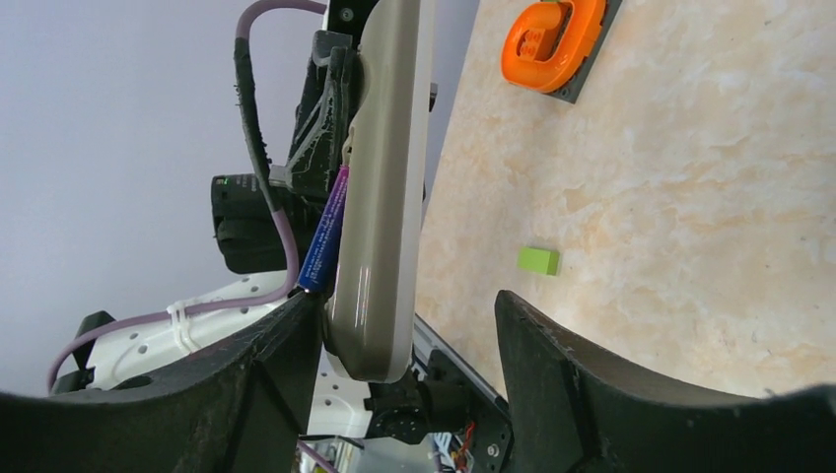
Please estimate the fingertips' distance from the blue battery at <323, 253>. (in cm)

3.3

